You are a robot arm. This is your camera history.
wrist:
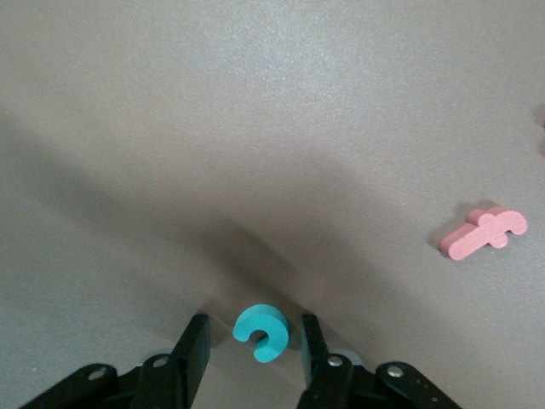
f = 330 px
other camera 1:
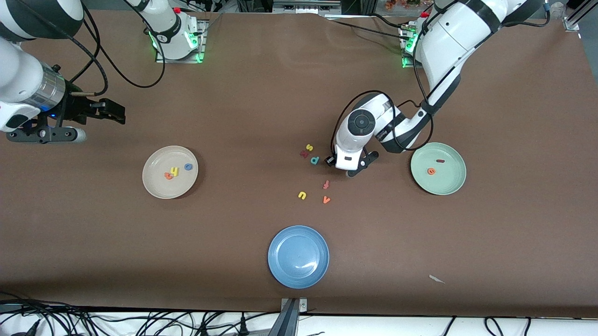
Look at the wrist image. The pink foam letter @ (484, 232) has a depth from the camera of 0.13 m.
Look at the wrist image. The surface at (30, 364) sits 0.16 m from the camera.
